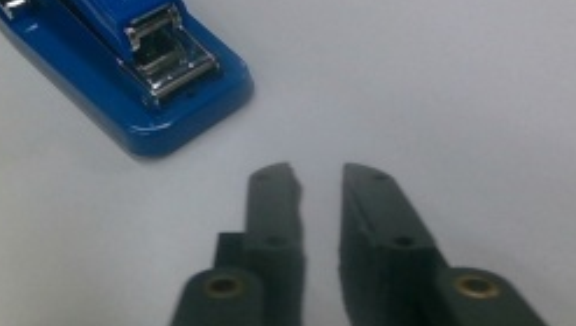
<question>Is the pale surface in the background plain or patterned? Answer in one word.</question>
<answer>Plain</answer>
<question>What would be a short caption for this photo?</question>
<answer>Dark gripper near a blue stapler</answer>
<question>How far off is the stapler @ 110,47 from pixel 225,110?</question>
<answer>Best guess: 0.042m.</answer>
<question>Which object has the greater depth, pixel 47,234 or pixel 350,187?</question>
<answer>Pixel 47,234 is more distant.</answer>
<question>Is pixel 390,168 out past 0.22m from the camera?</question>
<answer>No.</answer>
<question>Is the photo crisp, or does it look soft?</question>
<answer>It looks somewhat soft and grainy, without fine detail.</answer>
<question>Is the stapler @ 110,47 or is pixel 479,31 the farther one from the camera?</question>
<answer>Farther: pixel 479,31</answer>
